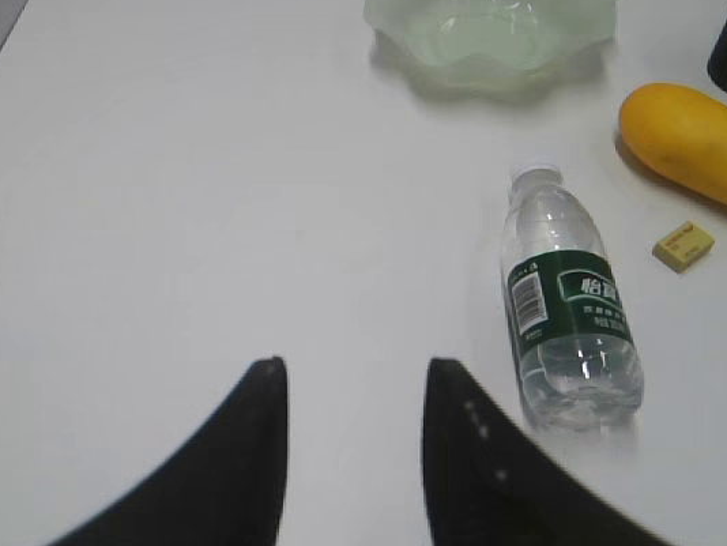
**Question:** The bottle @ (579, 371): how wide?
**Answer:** About 5.8 cm across.

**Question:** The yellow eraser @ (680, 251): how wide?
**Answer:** About 2.3 cm across.

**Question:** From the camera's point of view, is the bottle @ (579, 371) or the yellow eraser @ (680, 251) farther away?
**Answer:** The yellow eraser sits farther back.

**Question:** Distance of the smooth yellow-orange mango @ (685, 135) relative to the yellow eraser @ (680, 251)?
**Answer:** roughly 8.2 cm

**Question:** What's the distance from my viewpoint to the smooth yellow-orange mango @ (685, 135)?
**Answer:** 45.2 cm from the camera.

